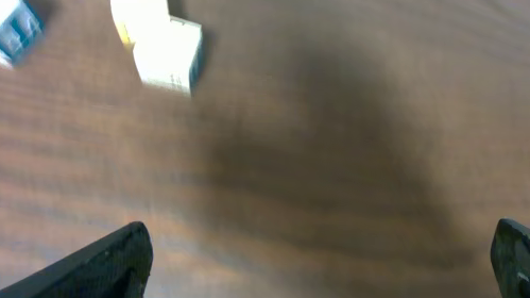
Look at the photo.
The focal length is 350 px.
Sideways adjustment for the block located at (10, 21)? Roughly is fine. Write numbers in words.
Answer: Left one hundred sixty millimetres.
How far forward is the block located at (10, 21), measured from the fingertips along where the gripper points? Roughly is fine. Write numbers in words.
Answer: One hundred twelve millimetres.
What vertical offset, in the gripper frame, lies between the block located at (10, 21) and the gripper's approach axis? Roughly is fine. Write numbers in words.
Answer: Up forty-six millimetres.
